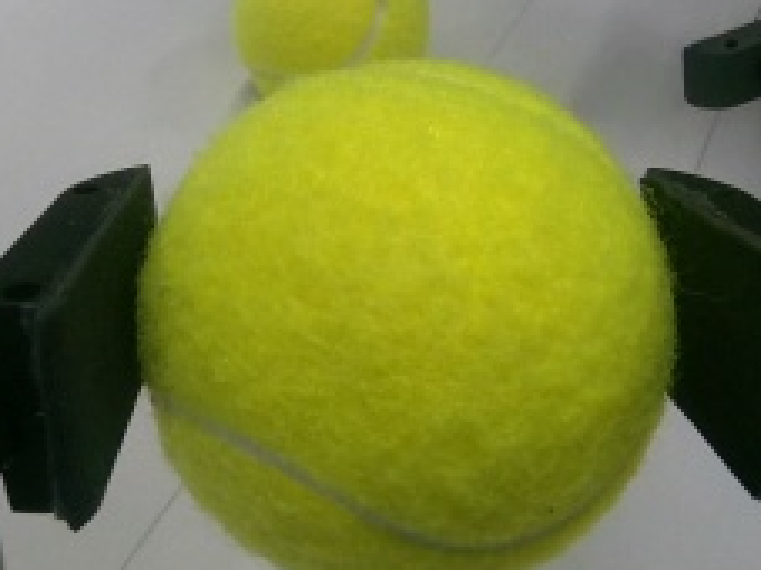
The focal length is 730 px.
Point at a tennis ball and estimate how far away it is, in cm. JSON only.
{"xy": [403, 306], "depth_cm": 5.9}
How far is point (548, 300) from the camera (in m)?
0.062
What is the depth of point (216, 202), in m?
0.067
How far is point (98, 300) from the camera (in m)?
0.081
